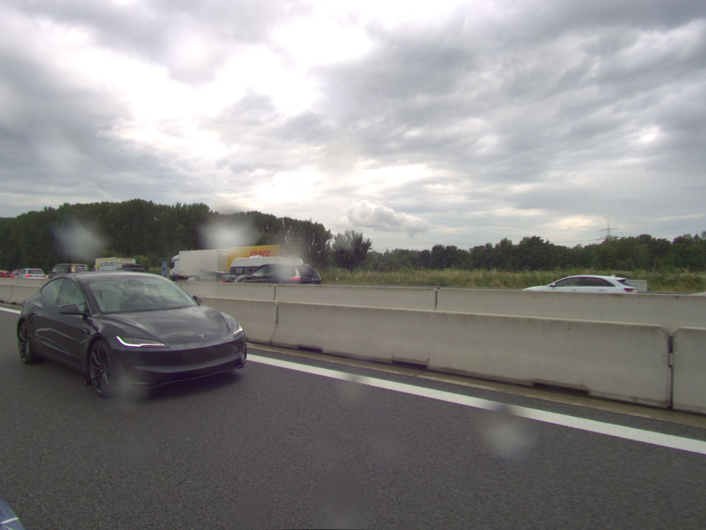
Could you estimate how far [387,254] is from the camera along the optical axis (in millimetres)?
70370

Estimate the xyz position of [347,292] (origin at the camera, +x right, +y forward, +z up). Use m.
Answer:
(-0.20, 13.04, -0.78)

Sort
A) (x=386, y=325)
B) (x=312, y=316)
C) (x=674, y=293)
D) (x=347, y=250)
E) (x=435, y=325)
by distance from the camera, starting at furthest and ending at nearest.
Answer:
(x=347, y=250)
(x=674, y=293)
(x=312, y=316)
(x=386, y=325)
(x=435, y=325)

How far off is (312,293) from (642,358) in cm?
991

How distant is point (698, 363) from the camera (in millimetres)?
4682

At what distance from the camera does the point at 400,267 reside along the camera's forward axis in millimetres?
70179

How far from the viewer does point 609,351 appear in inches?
203

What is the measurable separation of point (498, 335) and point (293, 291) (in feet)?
30.6

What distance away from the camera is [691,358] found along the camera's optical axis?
469cm

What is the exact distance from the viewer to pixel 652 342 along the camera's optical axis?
4899mm

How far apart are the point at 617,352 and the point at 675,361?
0.49 m

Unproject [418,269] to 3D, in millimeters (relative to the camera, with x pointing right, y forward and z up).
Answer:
(10689, 74039, -673)

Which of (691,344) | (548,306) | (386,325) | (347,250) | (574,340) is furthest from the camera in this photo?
(347,250)

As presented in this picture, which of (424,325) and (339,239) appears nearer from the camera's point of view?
(424,325)

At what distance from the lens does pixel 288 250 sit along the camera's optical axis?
122 feet

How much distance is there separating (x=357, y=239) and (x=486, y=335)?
2582 inches

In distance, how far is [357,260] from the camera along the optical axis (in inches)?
2761

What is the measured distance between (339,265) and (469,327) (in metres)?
66.4

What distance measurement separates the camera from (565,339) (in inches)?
212

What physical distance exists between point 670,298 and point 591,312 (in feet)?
4.23

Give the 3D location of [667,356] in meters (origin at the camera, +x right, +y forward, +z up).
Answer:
(3.26, 4.82, -0.92)

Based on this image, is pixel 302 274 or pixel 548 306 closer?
pixel 548 306

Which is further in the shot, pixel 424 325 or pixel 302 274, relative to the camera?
pixel 302 274
